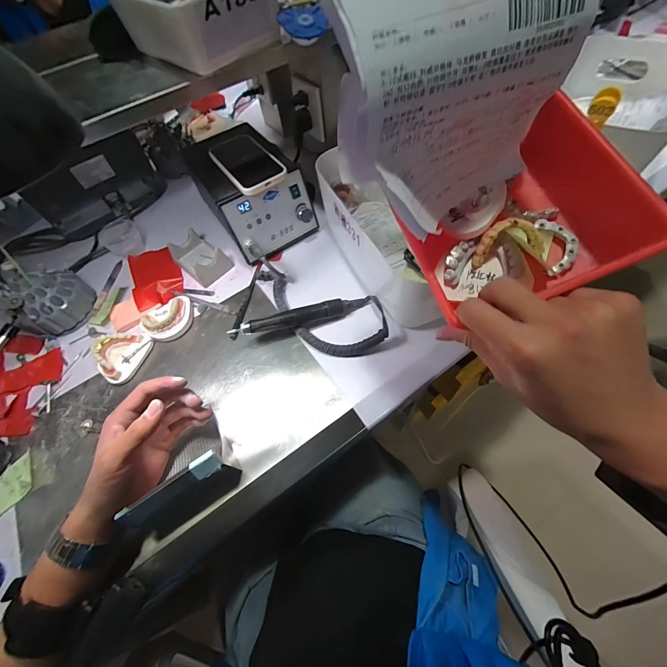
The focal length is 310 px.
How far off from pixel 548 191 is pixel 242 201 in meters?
0.385

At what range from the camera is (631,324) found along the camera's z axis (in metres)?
0.177

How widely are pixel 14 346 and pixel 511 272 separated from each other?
28.54 inches

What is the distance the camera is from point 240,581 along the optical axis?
0.513 meters

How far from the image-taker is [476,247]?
272 millimetres

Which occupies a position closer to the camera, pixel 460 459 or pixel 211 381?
pixel 211 381

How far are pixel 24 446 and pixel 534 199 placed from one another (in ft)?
2.243

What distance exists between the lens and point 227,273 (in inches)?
20.60

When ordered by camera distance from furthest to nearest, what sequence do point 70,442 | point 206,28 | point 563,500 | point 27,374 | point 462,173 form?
point 563,500
point 27,374
point 70,442
point 206,28
point 462,173

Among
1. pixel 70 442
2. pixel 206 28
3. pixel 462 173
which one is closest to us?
pixel 462 173

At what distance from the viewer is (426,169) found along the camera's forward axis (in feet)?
0.739

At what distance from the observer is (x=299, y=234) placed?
0.541 m

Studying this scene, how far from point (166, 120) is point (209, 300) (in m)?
0.597

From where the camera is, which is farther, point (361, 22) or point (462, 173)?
point (462, 173)

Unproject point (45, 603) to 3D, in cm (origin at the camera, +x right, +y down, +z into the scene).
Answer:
(-25.6, 23.9, 27.4)

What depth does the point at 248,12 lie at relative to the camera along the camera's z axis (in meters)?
0.358

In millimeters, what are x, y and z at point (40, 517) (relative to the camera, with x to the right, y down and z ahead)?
(-361, 226, 380)

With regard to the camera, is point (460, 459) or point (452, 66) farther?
point (460, 459)

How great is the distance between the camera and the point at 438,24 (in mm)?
162

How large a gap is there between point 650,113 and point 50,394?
1109 mm

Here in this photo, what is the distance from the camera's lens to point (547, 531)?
1074mm

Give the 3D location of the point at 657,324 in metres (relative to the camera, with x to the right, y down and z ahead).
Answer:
(1.546, -0.044, 1.470)

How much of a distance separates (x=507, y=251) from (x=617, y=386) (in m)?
0.130
